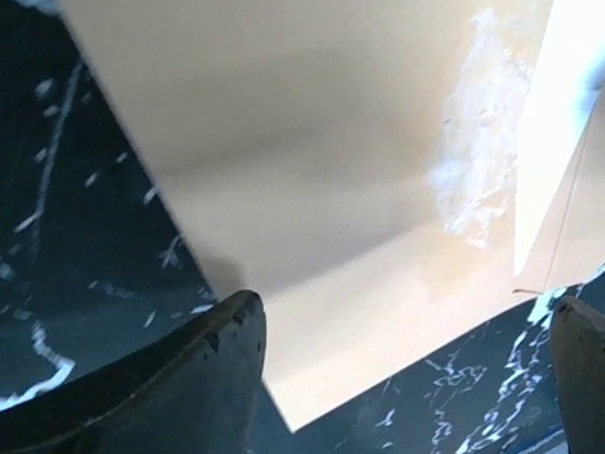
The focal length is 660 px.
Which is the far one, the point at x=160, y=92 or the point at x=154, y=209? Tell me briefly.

The point at x=154, y=209.

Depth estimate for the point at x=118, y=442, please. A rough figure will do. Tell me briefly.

Somewhere near 83 millimeters.

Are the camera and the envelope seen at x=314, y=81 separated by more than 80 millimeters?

Yes.

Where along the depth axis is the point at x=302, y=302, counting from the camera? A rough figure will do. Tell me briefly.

Depth: 178 millimeters.

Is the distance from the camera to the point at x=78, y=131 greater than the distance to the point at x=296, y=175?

No.

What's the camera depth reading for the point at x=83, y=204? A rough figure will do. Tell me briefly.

125 millimeters.

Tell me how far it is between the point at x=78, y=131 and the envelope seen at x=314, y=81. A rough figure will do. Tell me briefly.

approx 40 millimeters

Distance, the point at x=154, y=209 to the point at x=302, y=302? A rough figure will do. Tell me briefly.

About 58 millimeters, straight-line.

